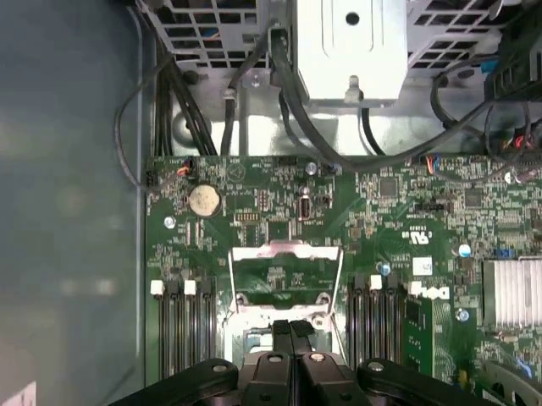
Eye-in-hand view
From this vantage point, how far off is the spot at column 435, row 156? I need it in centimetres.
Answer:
~21.0 centimetres
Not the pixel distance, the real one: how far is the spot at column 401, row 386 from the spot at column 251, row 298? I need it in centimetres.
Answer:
~13.4 centimetres
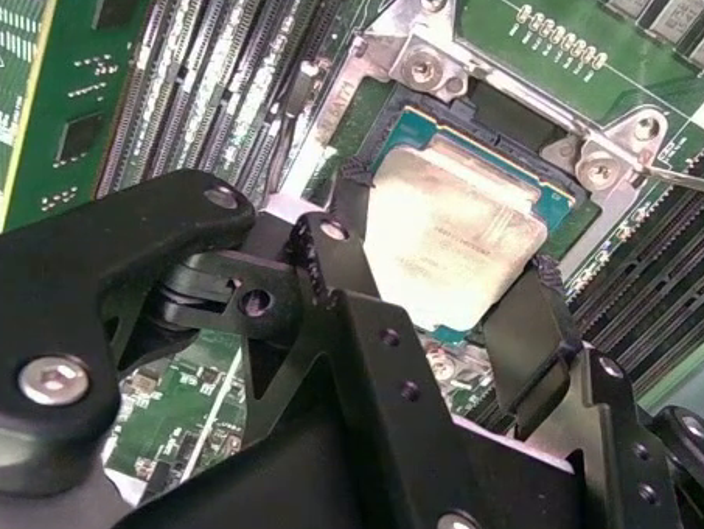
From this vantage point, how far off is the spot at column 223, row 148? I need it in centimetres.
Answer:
~14.8 centimetres
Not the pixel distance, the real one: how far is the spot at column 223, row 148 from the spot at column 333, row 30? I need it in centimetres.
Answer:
~3.8 centimetres
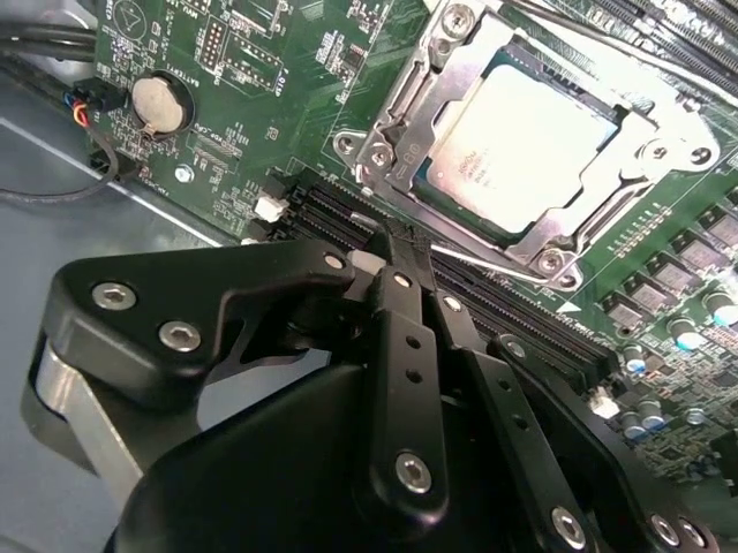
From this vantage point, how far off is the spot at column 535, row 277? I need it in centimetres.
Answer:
~16.6 centimetres
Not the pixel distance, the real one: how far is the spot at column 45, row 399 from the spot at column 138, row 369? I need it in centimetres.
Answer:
~2.2 centimetres
